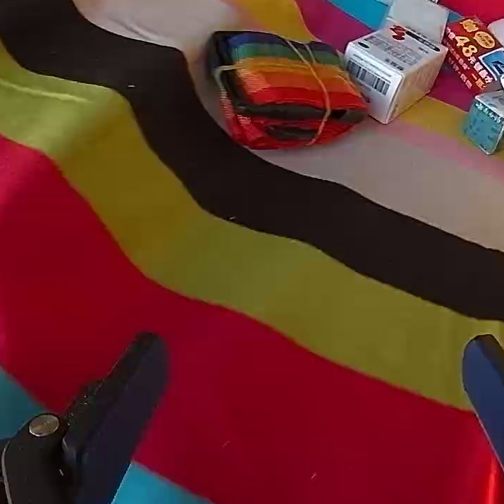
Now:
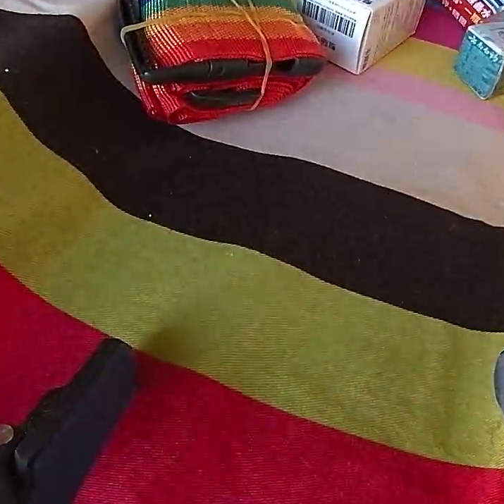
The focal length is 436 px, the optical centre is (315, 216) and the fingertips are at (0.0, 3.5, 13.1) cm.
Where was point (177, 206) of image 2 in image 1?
[255, 213]
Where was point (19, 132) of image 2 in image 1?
[137, 137]
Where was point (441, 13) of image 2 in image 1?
[451, 76]
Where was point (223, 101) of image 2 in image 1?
[292, 136]
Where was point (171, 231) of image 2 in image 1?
[251, 230]
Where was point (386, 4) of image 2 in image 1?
[414, 71]
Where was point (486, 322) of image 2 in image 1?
[481, 313]
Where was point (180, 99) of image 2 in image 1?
[261, 130]
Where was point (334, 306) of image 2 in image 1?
[371, 293]
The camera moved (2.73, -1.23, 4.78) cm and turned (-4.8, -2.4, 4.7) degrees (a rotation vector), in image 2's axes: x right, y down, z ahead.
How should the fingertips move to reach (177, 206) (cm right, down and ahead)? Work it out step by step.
In image 1: (255, 213)
Lens distortion: small
Corrected for the turn = (255, 213) rotated by (4.8, 2.4, -4.7) degrees = (272, 181)
Shift in x = 272 − 177 = 95 px
Pixels from centre = 272 − 315 = -43 px
Depth = (focal length × move right − pixels from centre × move ahead) ÷ shift = (436 × 2.73 − (-43) × 4.78) ÷ 95 = (1190.28 − (-205.54)) ÷ 95 = 1395.82 ÷ 95 = 14.7 cm
Right of the camera ≈ -4.8 cm
Down from the camera ≈ -0.3 cm
From the fingertips = (right, down, depth) − fingertips = (-4.8, -0.3, 14.7) − (0.0, 3.5, 13.1) = (-4.8, -3.8, 1.6) cm
If I closed now, would that point be between the fingertips? no
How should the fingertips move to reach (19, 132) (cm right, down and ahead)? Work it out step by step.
In image 1: (137, 137)
Lens distortion: too large to triangulate
Estimated depth ≈ 12.1 cm
Right of the camera ≈ -10.0 cm
Down from the camera ≈ -2.9 cm
From the fingertips = (right, down, depth) − fingertips = (-10.0, -2.9, 12.1) − (0.0, 3.5, 13.1) = (-10.0, -6.4, -1.0) cm
If I closed now, would that point be between the fingertips? no
